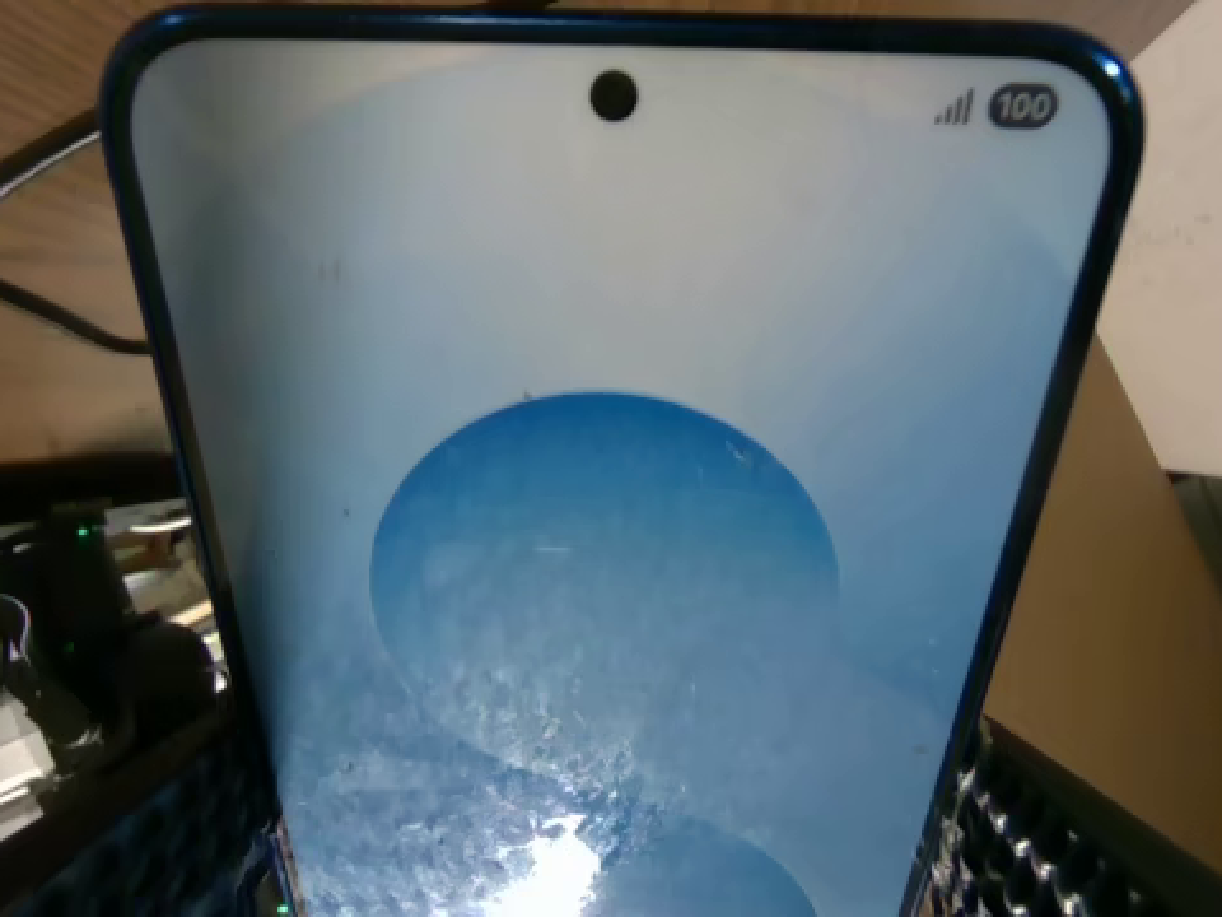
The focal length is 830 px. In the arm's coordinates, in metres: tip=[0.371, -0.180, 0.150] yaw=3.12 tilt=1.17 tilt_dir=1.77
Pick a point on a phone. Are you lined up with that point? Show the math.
Phone: at (622, 284)
Spot straight below the gripper: (602, 751)
Error right in the picture ≈ 0.022 m
Error up in the picture ≈ 0.029 m
Picture right, in the arm's axes = (cos(yaw), sin(yaw)) = (cos(3.12), sin(3.12)) = (-1.000, 0.022)
Picture up, in the arm's axes = (-sin(yaw), cos(yaw)) = (-0.022, -1.000)
Move = error right × picture right + error up × picture up = 0.022 × (-1.000, 0.022) + 0.029 × (-0.022, -1.000) = (-0.023, -0.029) m
Goal = tip + move = (0.371, -0.180) + (-0.023, -0.029) = (0.348, -0.209) m
Length of the move = √((-0.023)² + (-0.029)²) = 0.037 m
Lined up (within 0.02 m)? 0.037 ≥ 0.02, so no
